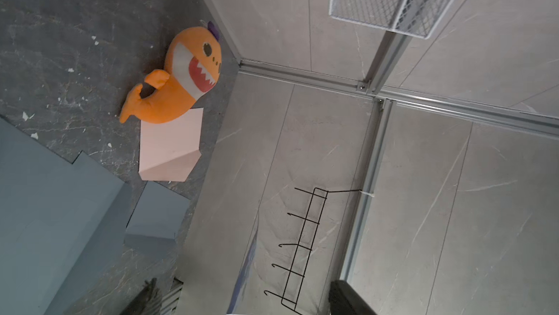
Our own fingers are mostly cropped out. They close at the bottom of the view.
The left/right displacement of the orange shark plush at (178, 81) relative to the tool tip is 12.2 centimetres to the left.
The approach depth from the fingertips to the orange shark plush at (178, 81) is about 38.9 centimetres.
